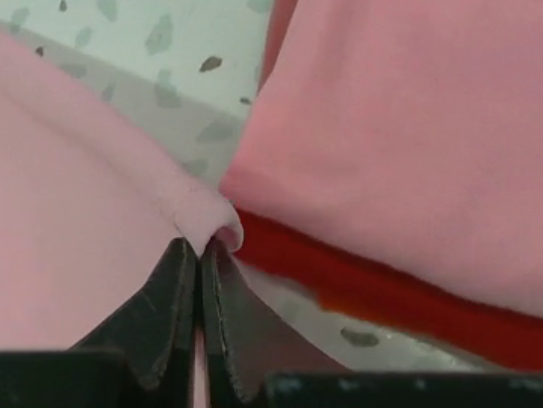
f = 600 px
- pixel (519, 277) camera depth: 16 cm.
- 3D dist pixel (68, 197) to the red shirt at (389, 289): 13 cm.
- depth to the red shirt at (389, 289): 18 cm.
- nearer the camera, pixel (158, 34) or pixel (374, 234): Pixel (374, 234).
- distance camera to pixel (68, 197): 24 cm.
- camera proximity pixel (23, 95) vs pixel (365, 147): Pixel (365, 147).
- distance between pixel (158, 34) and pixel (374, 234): 15 cm.
